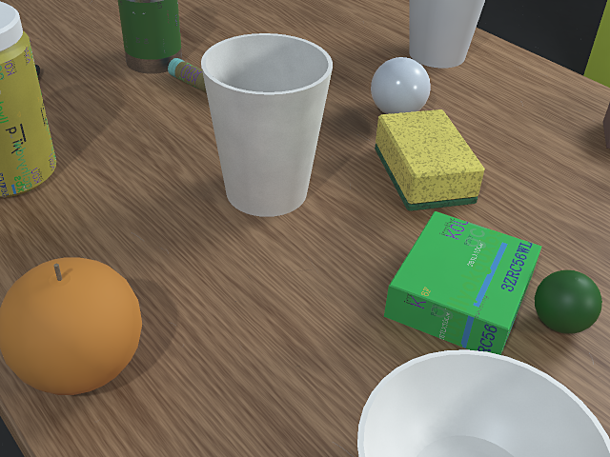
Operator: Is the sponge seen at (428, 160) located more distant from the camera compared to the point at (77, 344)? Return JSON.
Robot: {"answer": true}
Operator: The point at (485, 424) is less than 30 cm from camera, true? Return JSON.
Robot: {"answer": false}
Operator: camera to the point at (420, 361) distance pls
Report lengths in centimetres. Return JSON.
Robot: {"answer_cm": 38.1}
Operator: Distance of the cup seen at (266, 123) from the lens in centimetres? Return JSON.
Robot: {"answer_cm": 47.1}
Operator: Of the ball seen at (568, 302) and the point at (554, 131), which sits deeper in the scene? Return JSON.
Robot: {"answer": "point at (554, 131)"}
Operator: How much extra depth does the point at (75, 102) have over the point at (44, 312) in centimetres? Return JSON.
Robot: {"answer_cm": 28.6}
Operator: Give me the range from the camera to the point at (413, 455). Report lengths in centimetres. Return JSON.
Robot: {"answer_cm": 37.8}
